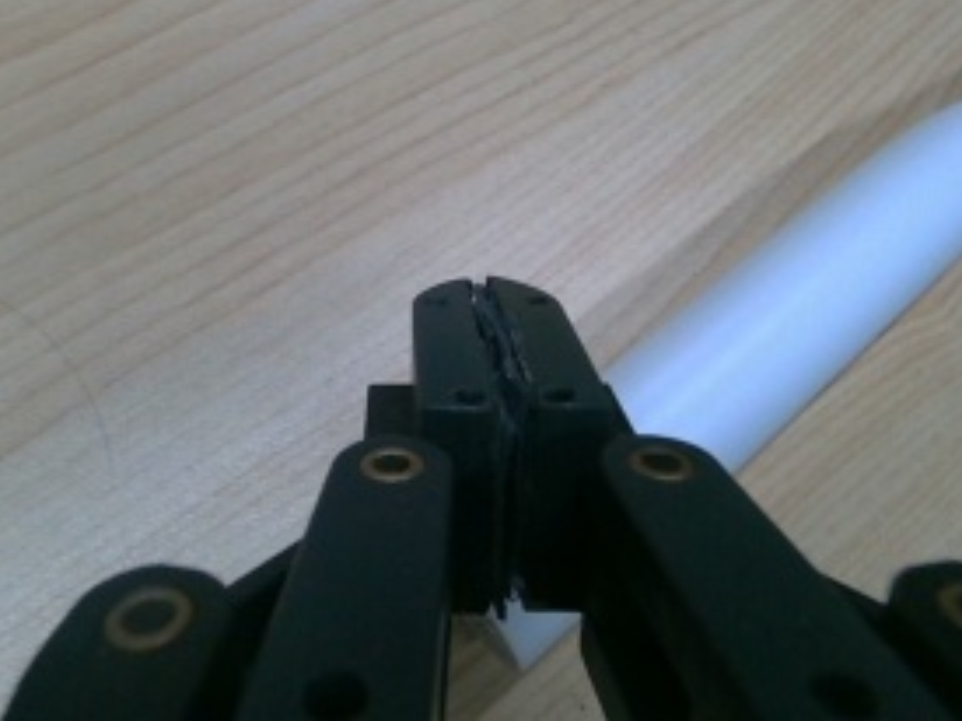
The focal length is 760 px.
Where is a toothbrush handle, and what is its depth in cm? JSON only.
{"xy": [851, 274], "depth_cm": 13.9}
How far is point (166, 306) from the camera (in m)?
0.14
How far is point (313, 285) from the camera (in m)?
0.14
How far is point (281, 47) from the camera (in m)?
0.16
